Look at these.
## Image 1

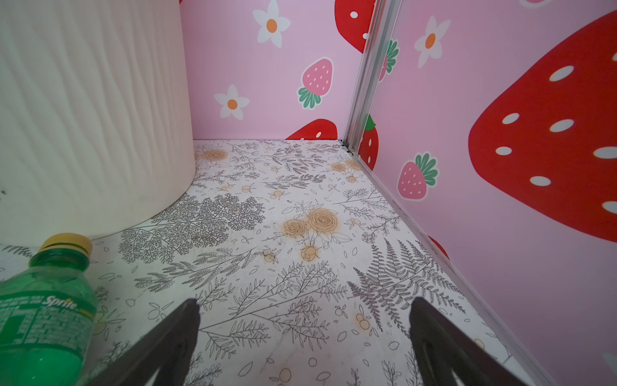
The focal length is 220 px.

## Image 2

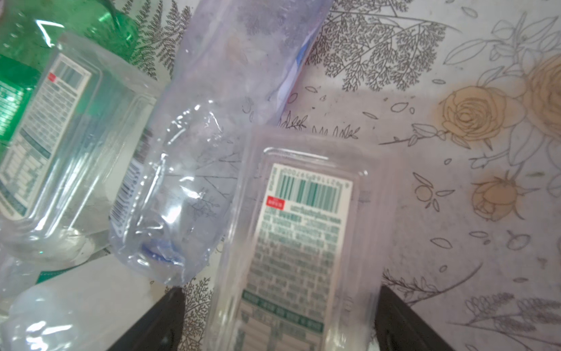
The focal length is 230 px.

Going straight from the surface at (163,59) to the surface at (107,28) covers 1.3in.
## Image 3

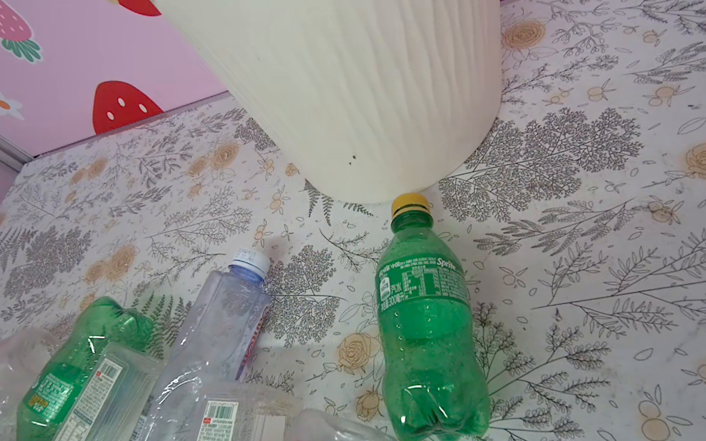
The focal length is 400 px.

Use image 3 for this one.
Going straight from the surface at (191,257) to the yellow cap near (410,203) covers 10.3in.
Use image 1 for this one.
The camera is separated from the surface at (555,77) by 7.8in.
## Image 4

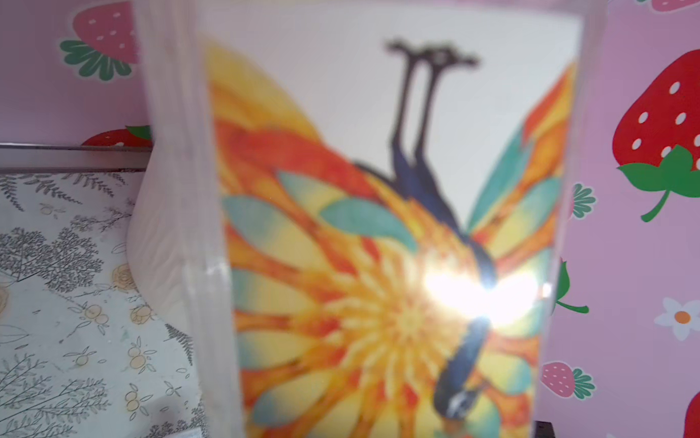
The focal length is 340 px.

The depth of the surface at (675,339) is 18.9in.
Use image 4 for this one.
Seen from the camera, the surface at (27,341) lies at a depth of 12.3in.
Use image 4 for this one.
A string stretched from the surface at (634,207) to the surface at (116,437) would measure 28.3in.
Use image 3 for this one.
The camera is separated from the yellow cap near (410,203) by 12.0in.
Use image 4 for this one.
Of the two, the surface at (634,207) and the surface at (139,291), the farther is the surface at (634,207).
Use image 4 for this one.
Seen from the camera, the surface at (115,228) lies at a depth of 15.3in.
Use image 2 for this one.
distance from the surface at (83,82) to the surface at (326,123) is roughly 4.8in
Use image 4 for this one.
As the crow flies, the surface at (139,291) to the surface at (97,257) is 2.0in.
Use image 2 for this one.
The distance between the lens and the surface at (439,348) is 2.5in.
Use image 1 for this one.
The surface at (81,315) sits 5.6in from the camera.
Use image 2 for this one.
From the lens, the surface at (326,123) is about 5.2in away.
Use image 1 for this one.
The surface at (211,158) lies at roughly 14.5in from the camera.
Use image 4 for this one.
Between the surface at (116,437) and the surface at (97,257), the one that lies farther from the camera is the surface at (97,257).
